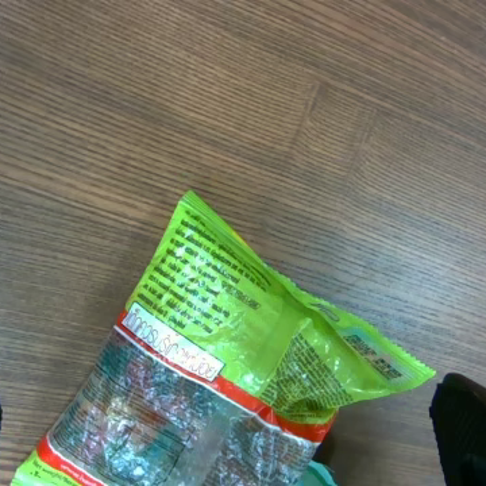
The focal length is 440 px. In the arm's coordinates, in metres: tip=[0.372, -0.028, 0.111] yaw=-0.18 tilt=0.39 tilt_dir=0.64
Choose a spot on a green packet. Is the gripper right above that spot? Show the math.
Green packet: at (236, 359)
Going straight down, the gripper lands at: (152, 277)
Error right in the picture ~ 0.032 m
Error up in the picture ~ -0.033 m
Picture right, in the arm's axes = (cos(yaw), sin(yaw)) = (cos(-0.18), sin(-0.18)) = (0.984, -0.179)
Picture up, in the arm's axes = (-sin(yaw), cos(yaw)) = (0.179, 0.984)
Move = error right * picture right + error up * picture up = 0.032 * (0.984, -0.179) + (-0.033) * (0.179, 0.984) = (0.026, -0.038) m
New position = tip + move = (0.372, -0.028) + (0.026, -0.038) = (0.398, -0.066) m
Distance to move = sqrt(0.026**2 + (-0.038)**2) = 0.046 m
Lined up (within 0.02 m)? 0.046 >= 0.02, so no
